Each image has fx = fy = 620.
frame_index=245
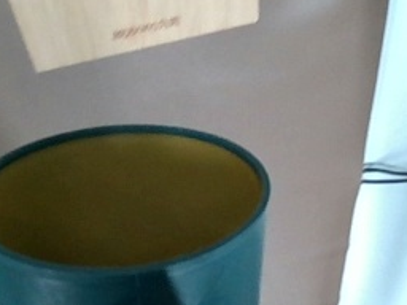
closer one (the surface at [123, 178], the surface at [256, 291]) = surface at [256, 291]
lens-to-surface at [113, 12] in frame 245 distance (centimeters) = 61.9
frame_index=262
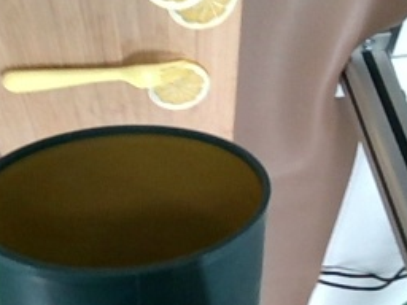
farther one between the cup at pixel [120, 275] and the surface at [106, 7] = surface at [106, 7]
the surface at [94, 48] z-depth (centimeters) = 53.2
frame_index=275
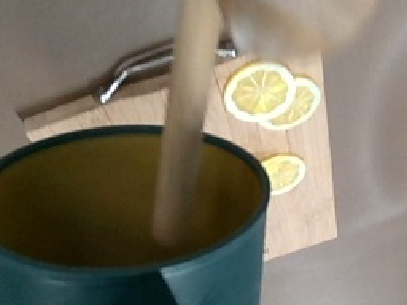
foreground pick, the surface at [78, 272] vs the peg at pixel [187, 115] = surface at [78, 272]
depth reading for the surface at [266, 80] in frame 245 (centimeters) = 75.3
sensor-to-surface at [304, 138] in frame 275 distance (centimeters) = 56.7
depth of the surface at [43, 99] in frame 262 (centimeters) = 56.8
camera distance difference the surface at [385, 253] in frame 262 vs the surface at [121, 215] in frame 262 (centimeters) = 79.7
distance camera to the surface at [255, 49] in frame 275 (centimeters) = 9.9
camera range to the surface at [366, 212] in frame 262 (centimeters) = 87.1
